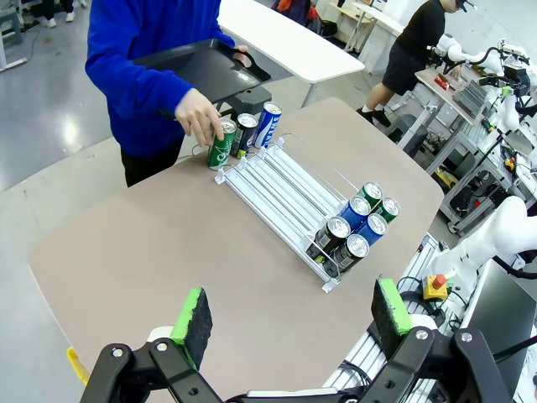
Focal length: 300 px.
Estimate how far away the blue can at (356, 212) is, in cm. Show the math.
Physical size: about 5.0 cm
Edges: (346, 205), (365, 219)
Size in the image = sqrt((365 - 346)^2 + (219 - 205)^2) = 24 px
Depth = focal length * physical size / size in the image = 300 * 5.0 / 24 = 62.5 cm
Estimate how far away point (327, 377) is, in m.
0.538
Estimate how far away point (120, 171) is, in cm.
171.1
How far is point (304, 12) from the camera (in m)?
2.801
